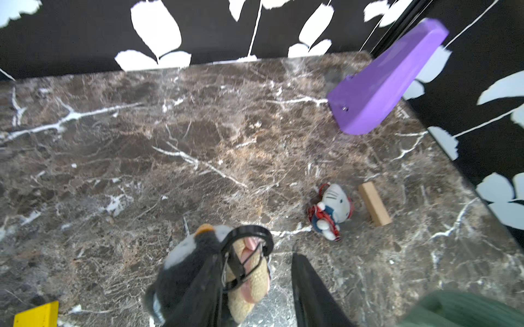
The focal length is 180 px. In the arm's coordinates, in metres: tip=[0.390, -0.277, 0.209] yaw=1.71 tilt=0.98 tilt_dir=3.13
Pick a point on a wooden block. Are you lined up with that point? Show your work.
Wooden block: pixel (375, 207)
Going straight down, the gripper lands at: (257, 262)
Error right in the picture: about 0.265 m
Error up in the picture: about 0.086 m
Picture right, in the arm's axes = (cos(yaw), sin(yaw)) = (cos(1.71), sin(1.71)) = (-0.139, 0.990)
Picture up, in the arm's axes = (-sin(yaw), cos(yaw)) = (-0.990, -0.139)
Move = error right * picture right + error up * picture up = 0.265 * (-0.139, 0.990) + 0.086 * (-0.990, -0.139) = (-0.122, 0.250) m
Target = tip + move = (0.390, -0.277) + (-0.122, 0.250) = (0.268, -0.027) m
Length of the move = sqrt((-0.122)^2 + 0.250^2) = 0.278 m
Lined up (within 0.02 m)? 0.278 >= 0.02, so no
